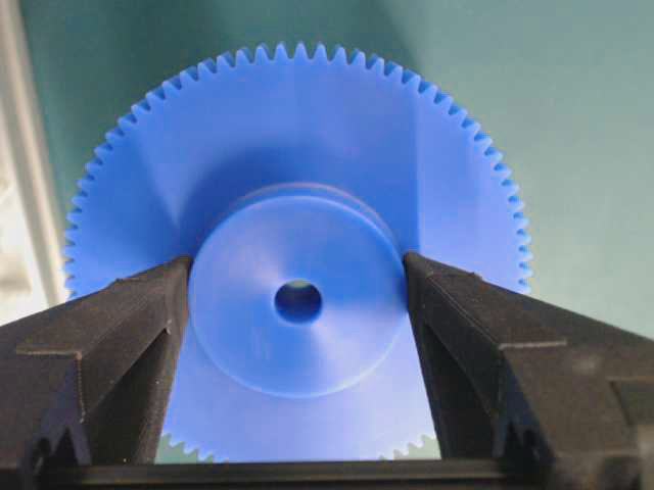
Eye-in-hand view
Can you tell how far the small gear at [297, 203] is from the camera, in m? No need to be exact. about 0.15 m
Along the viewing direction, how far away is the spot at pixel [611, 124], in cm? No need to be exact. about 23 cm
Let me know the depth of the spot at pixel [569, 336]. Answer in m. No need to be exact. about 0.10 m
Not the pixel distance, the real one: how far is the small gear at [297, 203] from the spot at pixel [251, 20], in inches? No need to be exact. about 4 in
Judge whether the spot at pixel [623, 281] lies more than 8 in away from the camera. yes
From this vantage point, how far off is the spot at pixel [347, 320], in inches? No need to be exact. about 6 in
